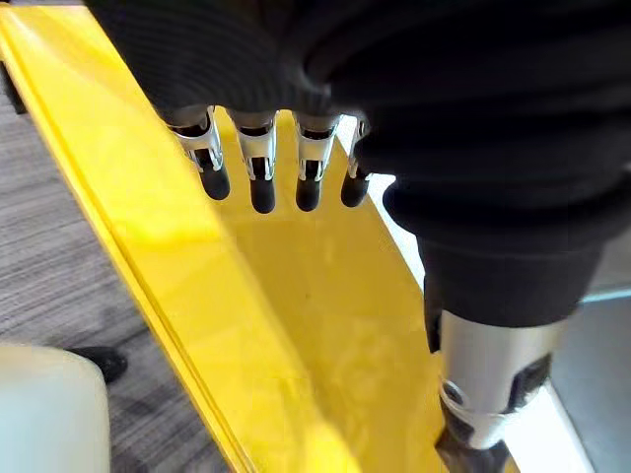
How far are pixel (153, 61) and pixel (175, 128) from each other?
A: 19 centimeters
B: 9 centimeters
C: 4 centimeters
D: 39 centimeters
Answer:
C
Camera distance of pixel (33, 257)?
A: 24 centimeters
B: 110 centimeters
C: 52 centimeters
Answer:
C
Check which of pixel (153, 61) and pixel (446, 366) is farther from the camera.
A: pixel (446, 366)
B: pixel (153, 61)
Answer:
A
I'd like to know which is nearer the camera: pixel (175, 128) or pixel (315, 179).
A: pixel (175, 128)
B: pixel (315, 179)
Answer:
A
Pixel (160, 97) is how far from pixel (315, 179)?
A: 10 centimeters
B: 16 centimeters
C: 27 centimeters
Answer:
A
Is pixel (63, 287) less than 90 centimeters out from the lens?
A: Yes
B: No
Answer:
A
Depth estimate for pixel (160, 97), please.
A: 5 centimeters
B: 8 centimeters
C: 21 centimeters
D: 13 centimeters
Answer:
B
